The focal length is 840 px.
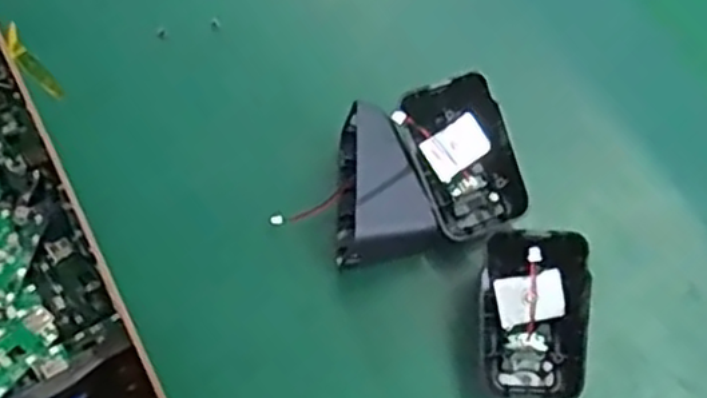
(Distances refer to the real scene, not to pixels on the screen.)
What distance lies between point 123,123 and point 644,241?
250mm

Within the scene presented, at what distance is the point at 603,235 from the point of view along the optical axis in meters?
0.377

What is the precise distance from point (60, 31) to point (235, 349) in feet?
0.618

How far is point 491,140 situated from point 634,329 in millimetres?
104

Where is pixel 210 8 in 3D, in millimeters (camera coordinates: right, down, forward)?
(-73, -97, 433)

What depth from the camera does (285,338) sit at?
1.203ft

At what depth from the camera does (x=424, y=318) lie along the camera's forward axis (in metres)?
0.370

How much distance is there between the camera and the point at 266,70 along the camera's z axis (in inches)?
16.59

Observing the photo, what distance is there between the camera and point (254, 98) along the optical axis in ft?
1.351

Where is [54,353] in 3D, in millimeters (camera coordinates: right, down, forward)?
(-165, 85, 474)

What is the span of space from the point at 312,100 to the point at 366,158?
7.2cm

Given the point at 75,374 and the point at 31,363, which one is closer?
the point at 75,374

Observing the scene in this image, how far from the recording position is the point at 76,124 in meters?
0.407

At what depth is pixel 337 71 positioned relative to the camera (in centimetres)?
41.9

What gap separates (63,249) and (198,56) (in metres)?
0.159

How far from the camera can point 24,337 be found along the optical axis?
0.475 m

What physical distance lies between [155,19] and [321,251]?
5.95 inches

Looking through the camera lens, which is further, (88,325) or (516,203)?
(88,325)

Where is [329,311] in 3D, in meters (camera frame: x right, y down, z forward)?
(-0.011, 0.050, 0.370)

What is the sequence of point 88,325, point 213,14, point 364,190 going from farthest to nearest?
point 88,325, point 213,14, point 364,190

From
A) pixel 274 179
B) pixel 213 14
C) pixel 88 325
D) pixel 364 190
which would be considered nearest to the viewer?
pixel 364 190

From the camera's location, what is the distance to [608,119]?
42.0 cm

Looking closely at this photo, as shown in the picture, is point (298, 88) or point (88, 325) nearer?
point (298, 88)
